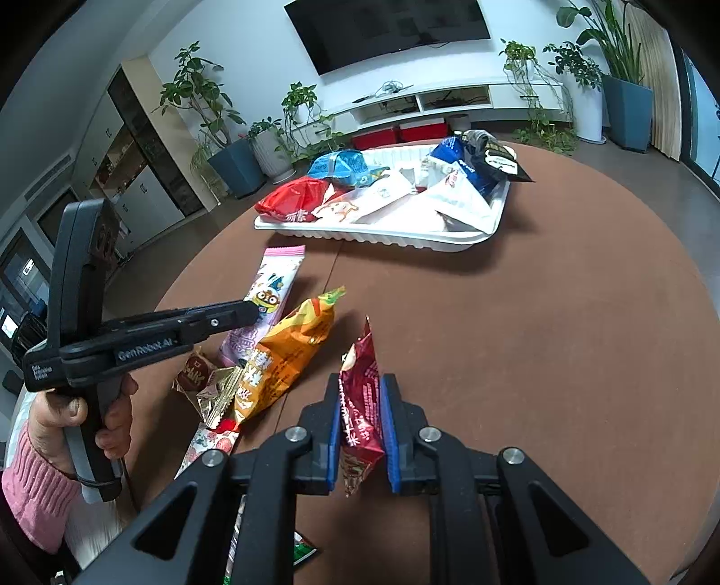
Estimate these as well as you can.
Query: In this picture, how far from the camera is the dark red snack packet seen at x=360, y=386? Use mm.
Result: roughly 104 millimeters
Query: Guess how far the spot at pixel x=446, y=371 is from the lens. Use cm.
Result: roughly 13.5 centimeters
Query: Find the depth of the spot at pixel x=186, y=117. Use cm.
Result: roughly 167.1 centimeters
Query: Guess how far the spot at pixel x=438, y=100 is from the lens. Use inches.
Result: roughly 53.1 inches
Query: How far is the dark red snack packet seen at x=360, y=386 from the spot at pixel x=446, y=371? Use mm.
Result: roughly 54 millimeters
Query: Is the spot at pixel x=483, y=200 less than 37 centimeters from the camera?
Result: yes
